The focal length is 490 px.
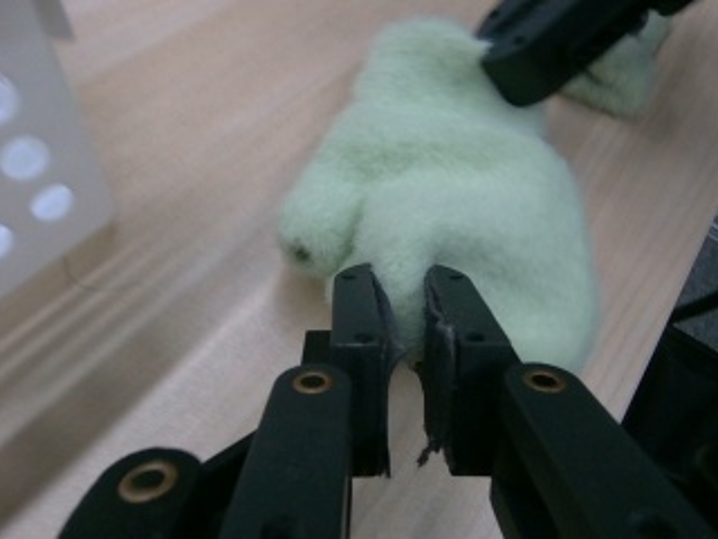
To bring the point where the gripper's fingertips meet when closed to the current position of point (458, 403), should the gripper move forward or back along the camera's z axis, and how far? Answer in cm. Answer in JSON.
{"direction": "back", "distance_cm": 4.1}

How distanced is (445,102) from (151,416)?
4.28 inches

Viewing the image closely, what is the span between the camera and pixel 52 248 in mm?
118

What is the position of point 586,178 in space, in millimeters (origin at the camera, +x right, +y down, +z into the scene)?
(81, -32, 172)

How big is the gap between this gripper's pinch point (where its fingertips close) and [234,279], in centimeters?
4.7

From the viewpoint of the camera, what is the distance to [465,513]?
11.2cm

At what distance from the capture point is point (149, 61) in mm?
166

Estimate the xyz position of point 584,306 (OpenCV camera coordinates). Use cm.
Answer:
(4.8, 0.8, 10.4)

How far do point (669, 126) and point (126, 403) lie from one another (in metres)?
0.21

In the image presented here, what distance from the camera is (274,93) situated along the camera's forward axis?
169mm

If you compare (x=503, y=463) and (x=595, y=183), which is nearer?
(x=503, y=463)

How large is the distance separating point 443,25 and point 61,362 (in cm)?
13.2

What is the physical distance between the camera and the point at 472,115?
0.431ft

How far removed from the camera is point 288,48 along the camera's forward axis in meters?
0.18

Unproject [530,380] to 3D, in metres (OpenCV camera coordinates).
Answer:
(0.023, 0.015, 0.067)

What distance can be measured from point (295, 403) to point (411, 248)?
1.72 inches

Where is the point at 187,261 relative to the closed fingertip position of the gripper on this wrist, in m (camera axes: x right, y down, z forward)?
(-0.056, -0.010, 0.019)

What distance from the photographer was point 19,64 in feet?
0.27

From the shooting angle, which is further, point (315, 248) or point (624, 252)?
point (624, 252)

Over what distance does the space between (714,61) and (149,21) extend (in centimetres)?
24.4

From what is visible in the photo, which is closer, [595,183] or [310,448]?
[310,448]

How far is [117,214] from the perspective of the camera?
13.6cm

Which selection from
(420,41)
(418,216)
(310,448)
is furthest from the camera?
(420,41)

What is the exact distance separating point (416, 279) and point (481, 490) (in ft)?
0.19

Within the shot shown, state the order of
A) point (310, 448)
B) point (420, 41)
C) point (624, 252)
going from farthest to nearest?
1. point (624, 252)
2. point (420, 41)
3. point (310, 448)

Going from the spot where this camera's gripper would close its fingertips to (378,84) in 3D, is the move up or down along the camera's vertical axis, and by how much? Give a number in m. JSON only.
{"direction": "up", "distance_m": 0.061}

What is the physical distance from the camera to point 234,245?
137 mm
